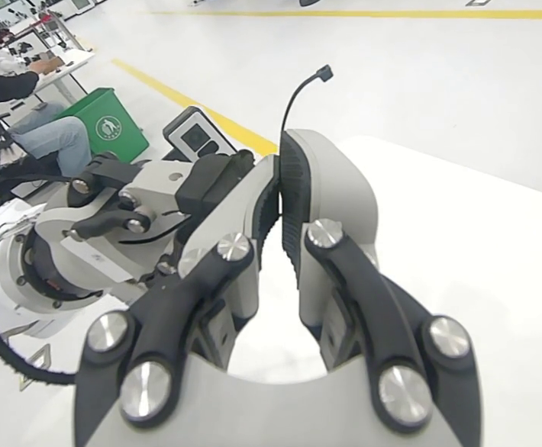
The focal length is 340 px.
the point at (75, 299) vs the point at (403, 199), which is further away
The point at (403, 199)
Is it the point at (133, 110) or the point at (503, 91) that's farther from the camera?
The point at (133, 110)
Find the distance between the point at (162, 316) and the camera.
Around 3.0 in
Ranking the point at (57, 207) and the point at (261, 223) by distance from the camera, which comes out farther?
The point at (57, 207)
